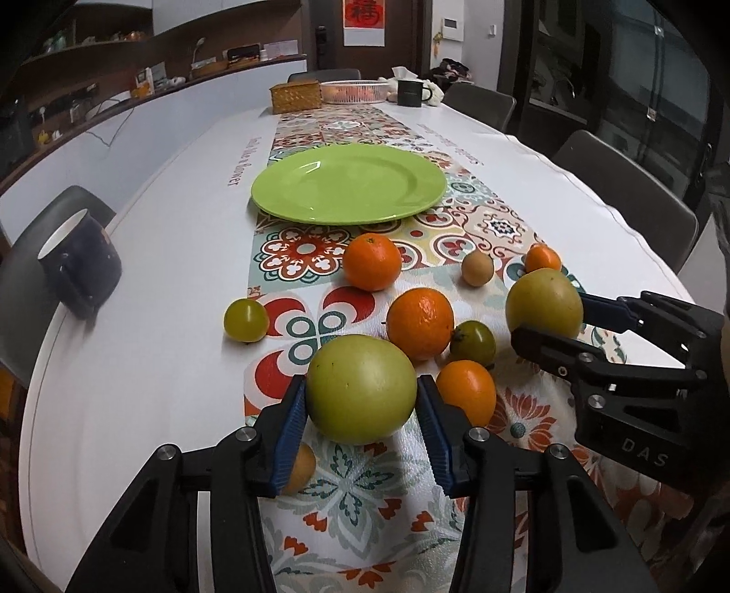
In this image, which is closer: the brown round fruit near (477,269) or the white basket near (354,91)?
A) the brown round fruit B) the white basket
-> A
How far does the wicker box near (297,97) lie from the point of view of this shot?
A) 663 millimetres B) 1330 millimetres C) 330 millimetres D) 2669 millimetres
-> A
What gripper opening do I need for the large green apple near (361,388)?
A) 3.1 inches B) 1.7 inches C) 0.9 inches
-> B
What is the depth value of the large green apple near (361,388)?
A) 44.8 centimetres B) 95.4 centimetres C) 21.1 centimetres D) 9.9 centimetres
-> D
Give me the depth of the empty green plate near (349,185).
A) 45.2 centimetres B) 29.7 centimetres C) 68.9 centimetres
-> B
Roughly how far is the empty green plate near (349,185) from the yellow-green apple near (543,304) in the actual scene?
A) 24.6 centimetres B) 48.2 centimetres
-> A
